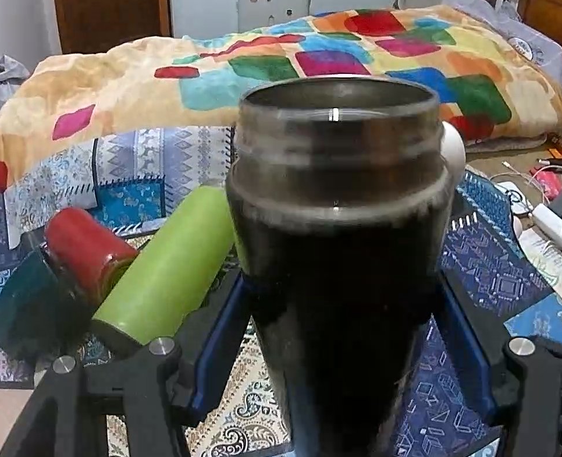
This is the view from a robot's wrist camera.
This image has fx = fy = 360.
> How far away from the viewer does point x=416, y=95 sit?
Roughly 8.5 cm
> What depth would a depth sensor at the camera report for point x=139, y=151?
Roughly 50.9 cm
> how far is it point x=395, y=48 to point x=483, y=330
Roughly 96.6 cm
> Give me the depth of point x=483, y=330.
Roughly 7.6 cm
